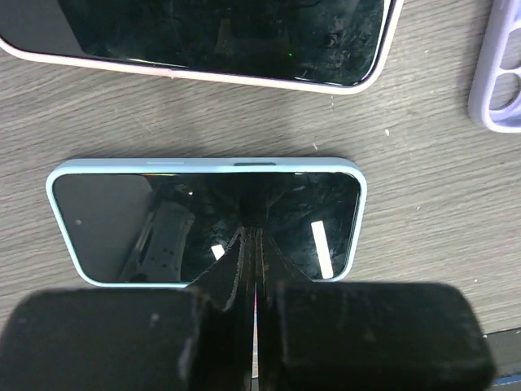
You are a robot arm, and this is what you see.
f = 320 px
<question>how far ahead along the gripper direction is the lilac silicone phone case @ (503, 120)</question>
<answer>The lilac silicone phone case @ (503, 120) is 0.040 meters ahead.</answer>
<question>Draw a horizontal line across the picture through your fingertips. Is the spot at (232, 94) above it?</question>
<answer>Yes.</answer>
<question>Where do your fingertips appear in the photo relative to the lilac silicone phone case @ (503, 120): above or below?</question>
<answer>The fingertips appear below the lilac silicone phone case @ (503, 120) in the photo.</answer>
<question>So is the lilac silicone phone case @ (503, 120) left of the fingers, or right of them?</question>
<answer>Right!</answer>
